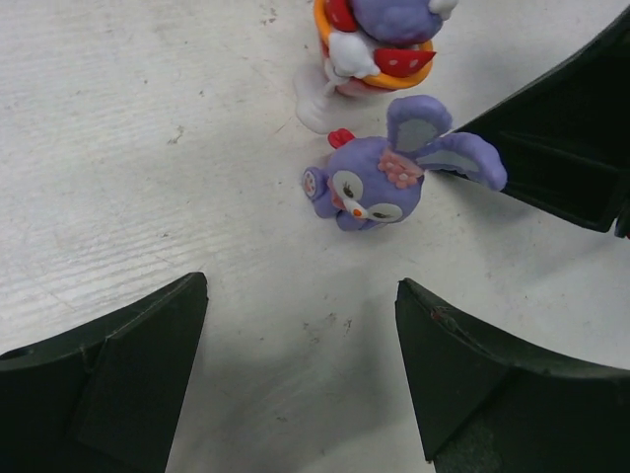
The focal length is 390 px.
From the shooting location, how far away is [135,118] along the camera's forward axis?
0.521 feet

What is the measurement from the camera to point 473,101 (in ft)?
0.716

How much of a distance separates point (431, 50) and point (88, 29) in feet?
0.461

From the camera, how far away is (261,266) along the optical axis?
0.163m

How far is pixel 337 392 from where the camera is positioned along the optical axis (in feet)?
0.530

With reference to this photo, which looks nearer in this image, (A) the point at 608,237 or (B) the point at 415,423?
(B) the point at 415,423

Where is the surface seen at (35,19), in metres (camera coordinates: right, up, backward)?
(-0.113, 0.087, -0.155)

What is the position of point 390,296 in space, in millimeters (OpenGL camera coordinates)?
(35, -28, -178)

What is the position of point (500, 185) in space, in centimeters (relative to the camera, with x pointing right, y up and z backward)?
(5.0, 1.4, -10.4)

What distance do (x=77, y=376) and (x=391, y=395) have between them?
13.3cm

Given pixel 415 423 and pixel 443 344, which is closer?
pixel 443 344

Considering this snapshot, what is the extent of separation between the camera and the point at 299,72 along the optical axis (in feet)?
0.612

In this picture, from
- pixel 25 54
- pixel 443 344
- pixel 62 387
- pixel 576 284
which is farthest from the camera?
pixel 576 284

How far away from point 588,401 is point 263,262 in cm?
13.0

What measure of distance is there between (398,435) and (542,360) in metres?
0.114

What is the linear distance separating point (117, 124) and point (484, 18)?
0.218 metres

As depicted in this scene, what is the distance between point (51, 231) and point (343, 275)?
0.381ft

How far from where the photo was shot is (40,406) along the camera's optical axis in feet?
0.197

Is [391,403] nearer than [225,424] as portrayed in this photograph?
No

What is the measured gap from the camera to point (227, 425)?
0.479ft

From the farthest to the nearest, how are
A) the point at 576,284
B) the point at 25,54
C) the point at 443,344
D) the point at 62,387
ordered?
the point at 576,284, the point at 25,54, the point at 443,344, the point at 62,387

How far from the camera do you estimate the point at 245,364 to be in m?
0.152

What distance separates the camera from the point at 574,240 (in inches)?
8.69
